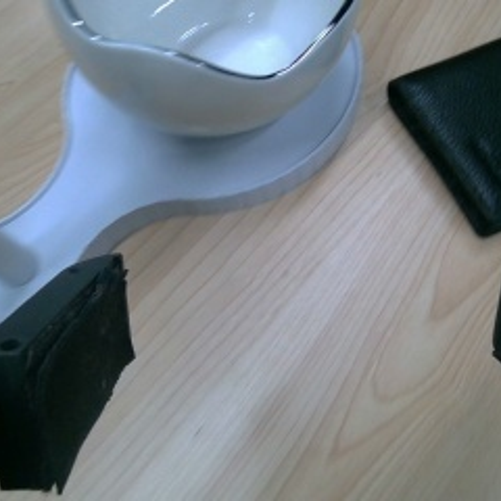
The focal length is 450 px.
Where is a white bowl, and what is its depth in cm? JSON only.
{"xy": [205, 65], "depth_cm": 16.0}
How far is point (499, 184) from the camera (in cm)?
20.5
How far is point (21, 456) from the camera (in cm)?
6.7
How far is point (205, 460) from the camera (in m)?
0.19
